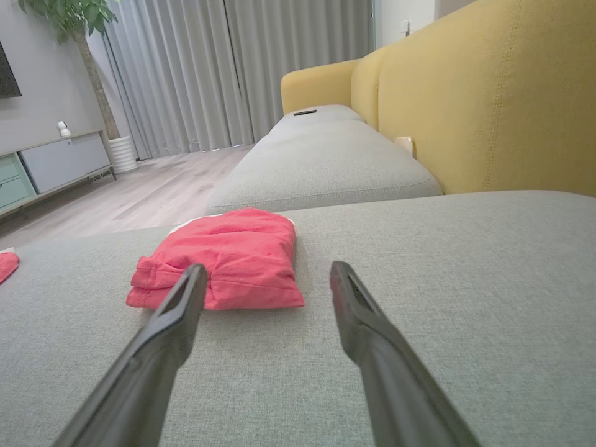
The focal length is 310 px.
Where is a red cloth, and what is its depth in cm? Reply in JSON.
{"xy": [240, 241], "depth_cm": 28.7}
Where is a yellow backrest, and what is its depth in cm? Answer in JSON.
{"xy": [519, 84], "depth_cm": 48.0}
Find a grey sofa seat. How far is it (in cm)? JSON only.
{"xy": [510, 277], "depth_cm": 26.3}
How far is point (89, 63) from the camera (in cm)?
304.3
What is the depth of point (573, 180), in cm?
52.0
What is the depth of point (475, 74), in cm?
54.2
